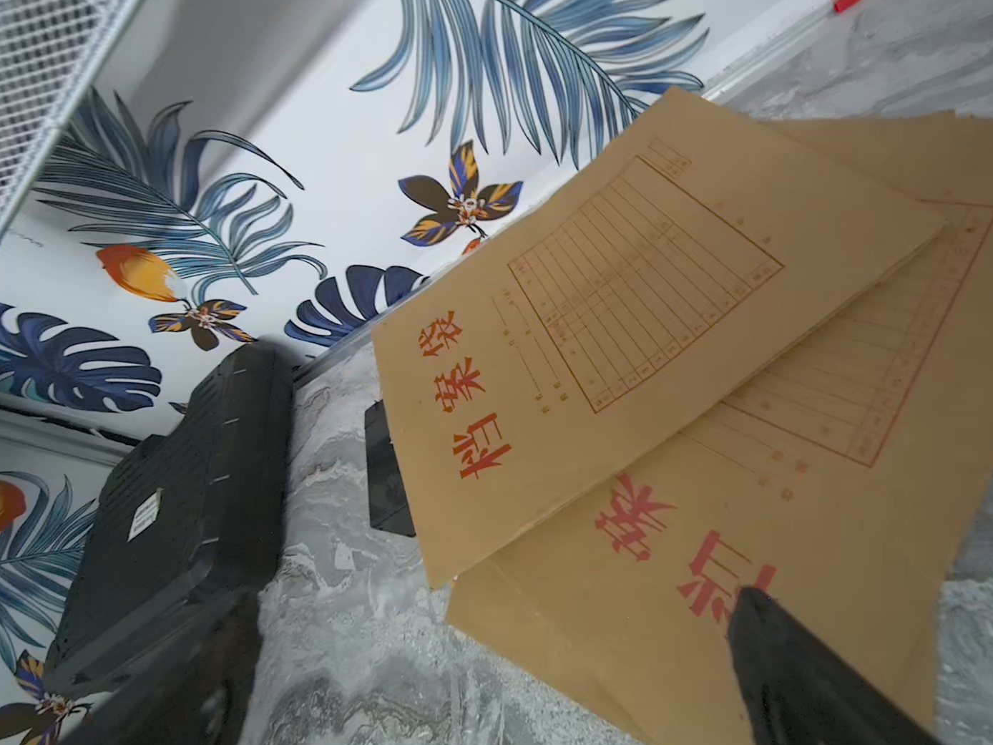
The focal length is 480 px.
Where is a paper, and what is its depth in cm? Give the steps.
Position in the image: (713, 238)
Edge pixels: (400, 466), (817, 153)
Apparent span = sqrt((817 - 400)**2 + (466 - 153)**2) = 521 px
Physical span ~ 35.2 cm
Depth = focal length * physical span / apparent span = 480 * 35.2 / 521 = 32.4 cm
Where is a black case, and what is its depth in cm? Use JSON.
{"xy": [207, 548], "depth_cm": 45.1}
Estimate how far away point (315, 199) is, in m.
0.477
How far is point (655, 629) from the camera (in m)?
0.249
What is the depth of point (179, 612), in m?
0.465
